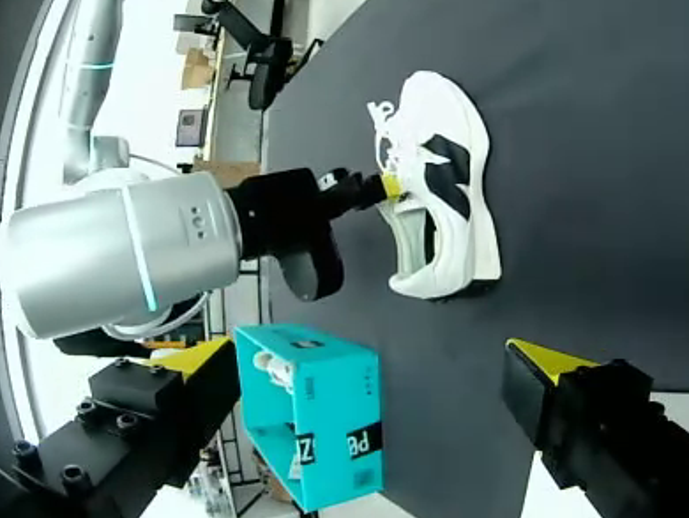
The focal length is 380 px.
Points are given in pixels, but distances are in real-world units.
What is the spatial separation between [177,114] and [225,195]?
346.9cm

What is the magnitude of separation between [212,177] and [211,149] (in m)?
2.744

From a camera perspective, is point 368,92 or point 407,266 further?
point 368,92

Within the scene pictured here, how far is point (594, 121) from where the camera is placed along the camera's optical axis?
280mm

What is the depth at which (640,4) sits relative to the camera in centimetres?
20.5

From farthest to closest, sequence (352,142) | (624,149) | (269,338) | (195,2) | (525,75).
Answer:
(195,2)
(269,338)
(352,142)
(525,75)
(624,149)

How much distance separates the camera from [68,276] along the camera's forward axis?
195mm

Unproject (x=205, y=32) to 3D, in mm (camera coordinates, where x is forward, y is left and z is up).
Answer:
(2872, 1362, 2065)

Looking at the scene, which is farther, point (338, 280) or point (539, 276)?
point (539, 276)

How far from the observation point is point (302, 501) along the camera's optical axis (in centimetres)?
56.0

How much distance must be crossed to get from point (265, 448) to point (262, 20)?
4.157m

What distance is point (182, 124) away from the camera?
9.667ft

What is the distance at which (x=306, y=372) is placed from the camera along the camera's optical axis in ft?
1.814

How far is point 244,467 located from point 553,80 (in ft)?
13.412

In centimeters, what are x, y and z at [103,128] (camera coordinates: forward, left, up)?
(277.9, 226.7, 110.6)

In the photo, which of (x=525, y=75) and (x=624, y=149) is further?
(x=525, y=75)

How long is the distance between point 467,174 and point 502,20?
20.5cm

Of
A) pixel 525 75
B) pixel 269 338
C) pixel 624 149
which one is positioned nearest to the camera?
pixel 624 149

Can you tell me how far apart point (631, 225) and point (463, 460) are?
36.8 cm

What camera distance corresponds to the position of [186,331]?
2712 mm

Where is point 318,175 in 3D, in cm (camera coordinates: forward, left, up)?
(81.5, 5.8, 18.3)

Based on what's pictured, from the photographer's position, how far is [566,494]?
0.176m

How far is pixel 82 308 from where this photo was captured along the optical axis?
0.687ft
